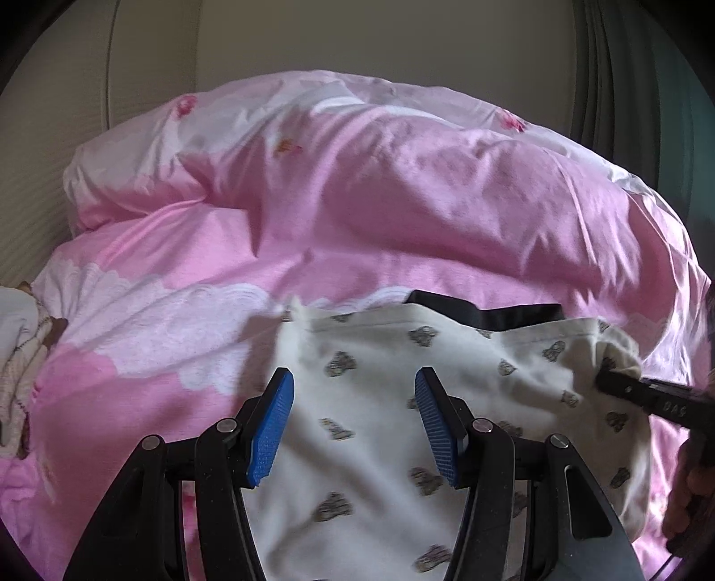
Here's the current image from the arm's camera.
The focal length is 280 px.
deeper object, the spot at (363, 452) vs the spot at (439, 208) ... the spot at (439, 208)
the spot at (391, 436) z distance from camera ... 16.7 cm
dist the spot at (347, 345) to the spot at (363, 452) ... 8.1 cm
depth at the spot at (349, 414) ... 17.7 cm
